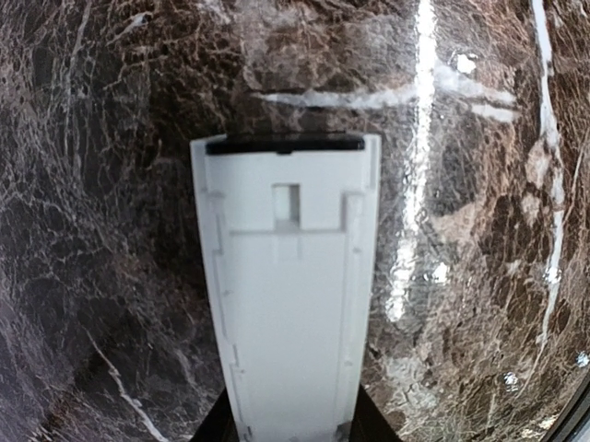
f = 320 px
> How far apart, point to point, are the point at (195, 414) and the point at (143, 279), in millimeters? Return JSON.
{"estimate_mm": 61}
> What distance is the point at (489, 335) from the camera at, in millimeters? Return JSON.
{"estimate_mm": 93}
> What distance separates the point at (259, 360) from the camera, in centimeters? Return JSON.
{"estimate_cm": 6.3}
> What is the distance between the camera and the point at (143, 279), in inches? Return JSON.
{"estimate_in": 3.4}
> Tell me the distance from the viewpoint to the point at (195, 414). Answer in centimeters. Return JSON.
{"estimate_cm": 10.4}
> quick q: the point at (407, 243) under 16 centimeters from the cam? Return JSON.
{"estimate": true}
